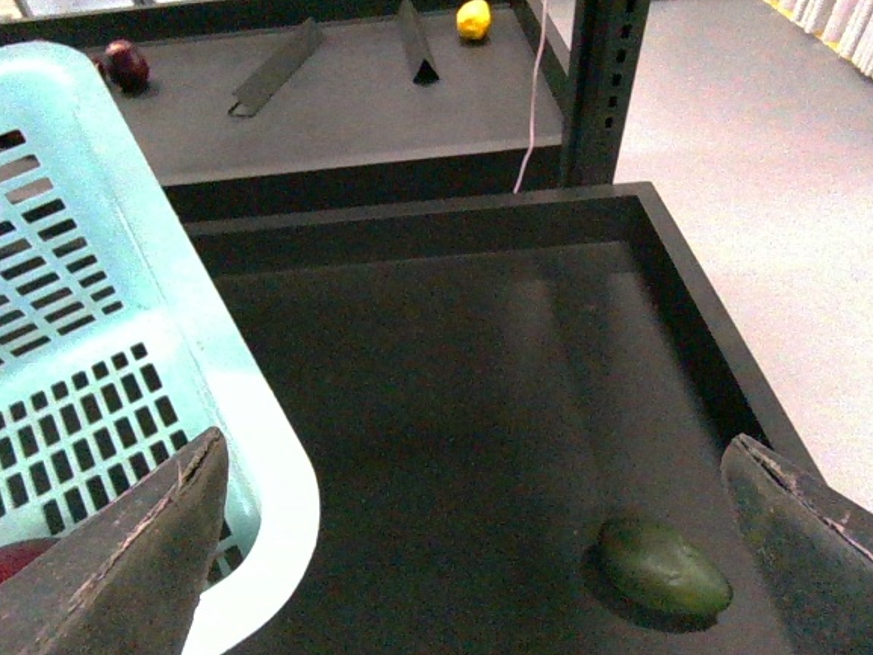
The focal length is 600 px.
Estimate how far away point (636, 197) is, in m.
0.721
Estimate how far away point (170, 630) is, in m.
0.081
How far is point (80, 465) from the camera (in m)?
0.369
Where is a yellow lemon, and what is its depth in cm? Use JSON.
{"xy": [472, 20], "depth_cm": 119.3}
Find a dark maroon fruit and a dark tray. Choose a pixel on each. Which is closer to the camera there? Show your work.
Dark maroon fruit: at (126, 64), depth ≈ 112.6 cm
Dark tray: at (441, 342), depth ≈ 66.5 cm
Comparison: 66.5 < 112.6
Closer: dark tray
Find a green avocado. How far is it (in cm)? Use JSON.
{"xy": [663, 568], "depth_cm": 43.2}
